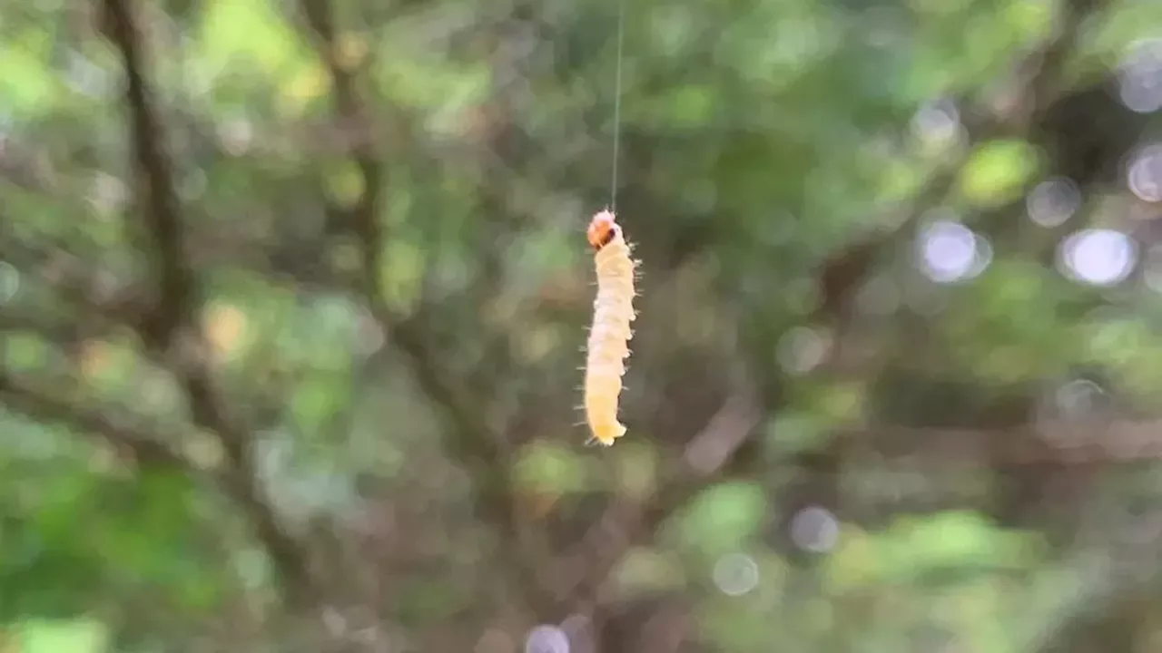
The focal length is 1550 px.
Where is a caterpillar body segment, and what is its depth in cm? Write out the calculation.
Location: (608, 326)
Edges: (605, 445), (613, 215)
Size in the image = √((613 − 605)² + (445 − 215)²) = 230 px
Actual size ≈ 2.0 cm
Distance from the camera = focal length × actual size ÷ size in the image = 1550 × 2.0 ÷ 230 = 13.5 cm
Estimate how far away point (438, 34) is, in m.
0.18
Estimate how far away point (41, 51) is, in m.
0.17
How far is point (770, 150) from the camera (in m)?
0.17
